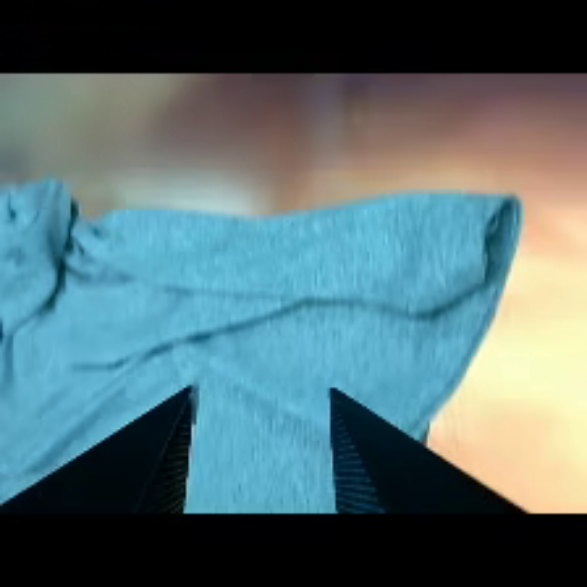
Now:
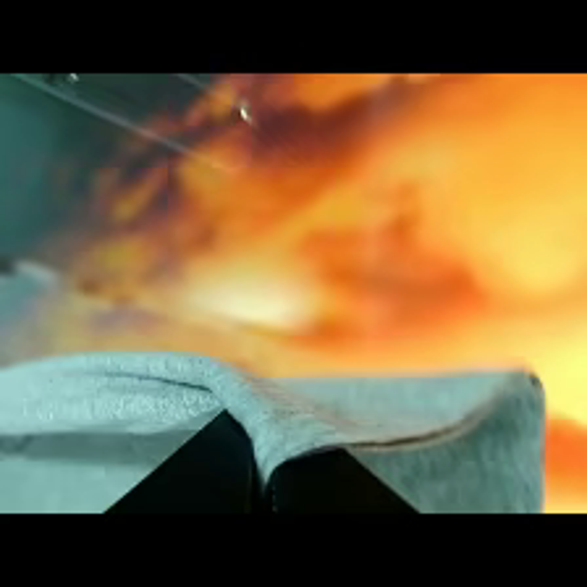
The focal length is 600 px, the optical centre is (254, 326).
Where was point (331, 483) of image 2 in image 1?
on the gripper
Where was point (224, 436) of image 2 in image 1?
on the gripper
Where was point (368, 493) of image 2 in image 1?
on the gripper
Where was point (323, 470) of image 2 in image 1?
on the gripper
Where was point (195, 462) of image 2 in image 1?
on the gripper
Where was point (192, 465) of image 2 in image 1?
on the gripper
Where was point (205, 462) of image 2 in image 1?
on the gripper
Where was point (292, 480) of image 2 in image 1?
on the gripper
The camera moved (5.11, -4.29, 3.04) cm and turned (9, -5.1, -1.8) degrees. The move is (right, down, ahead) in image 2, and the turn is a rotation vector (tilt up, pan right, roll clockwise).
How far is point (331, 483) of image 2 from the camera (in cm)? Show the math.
Same point in image 1: it moves with the camera, so can't triangulate
Depth ≈ 11.0 cm
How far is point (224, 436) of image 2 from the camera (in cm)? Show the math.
Same point in image 1: it moves with the camera, so can't triangulate
Depth ≈ 13.1 cm
